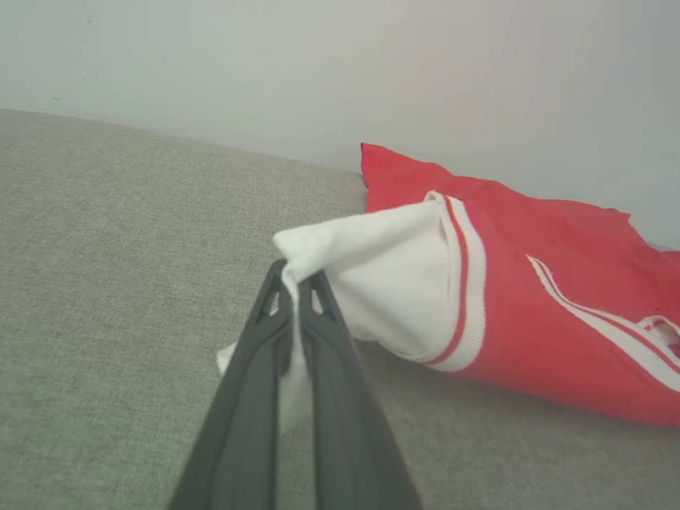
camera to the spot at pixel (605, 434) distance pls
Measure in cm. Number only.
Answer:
19
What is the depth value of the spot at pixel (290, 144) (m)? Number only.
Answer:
0.51
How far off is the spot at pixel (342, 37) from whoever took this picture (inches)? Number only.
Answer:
17
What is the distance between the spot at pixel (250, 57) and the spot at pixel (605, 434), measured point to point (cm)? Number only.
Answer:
50
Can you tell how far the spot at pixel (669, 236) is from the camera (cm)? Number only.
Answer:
67
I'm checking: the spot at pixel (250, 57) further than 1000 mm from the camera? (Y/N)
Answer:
N
